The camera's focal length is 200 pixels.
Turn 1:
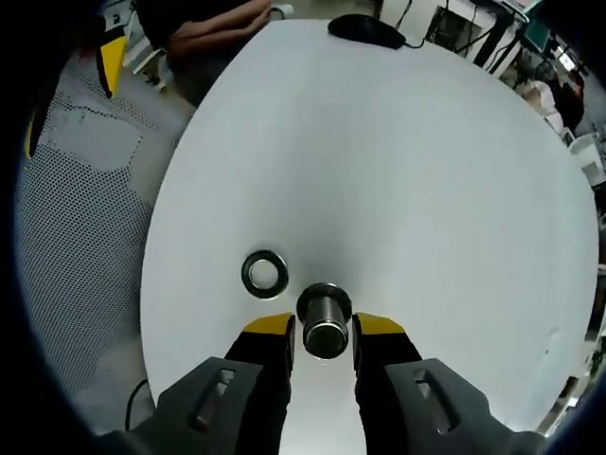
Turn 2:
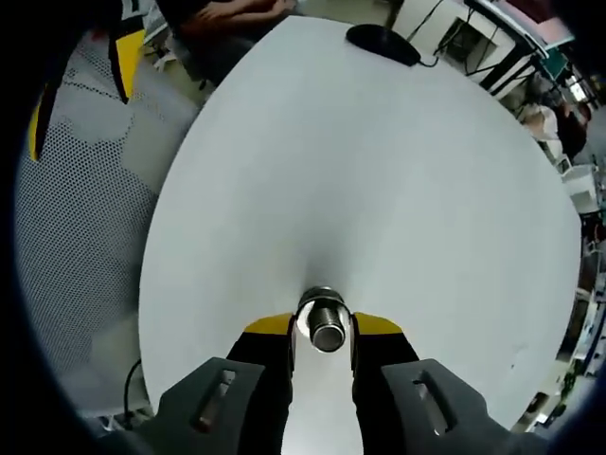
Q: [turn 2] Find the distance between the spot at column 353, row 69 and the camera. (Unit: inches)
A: 7.5
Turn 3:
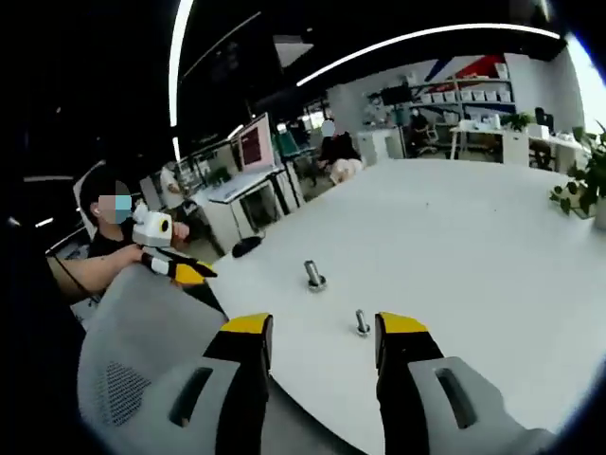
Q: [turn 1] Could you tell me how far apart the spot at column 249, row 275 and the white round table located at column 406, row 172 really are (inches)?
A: 5.9
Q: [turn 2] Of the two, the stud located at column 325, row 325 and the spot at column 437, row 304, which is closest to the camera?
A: stud located at column 325, row 325
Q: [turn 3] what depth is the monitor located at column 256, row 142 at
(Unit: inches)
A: 33.3
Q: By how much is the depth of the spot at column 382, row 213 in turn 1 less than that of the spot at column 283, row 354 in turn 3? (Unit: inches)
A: 5.2
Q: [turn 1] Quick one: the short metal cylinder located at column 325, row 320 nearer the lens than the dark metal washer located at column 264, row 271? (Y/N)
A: Y.
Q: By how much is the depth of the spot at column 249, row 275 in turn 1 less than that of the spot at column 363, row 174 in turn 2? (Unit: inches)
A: 1.2
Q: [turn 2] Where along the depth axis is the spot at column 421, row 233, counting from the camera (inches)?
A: 6.6
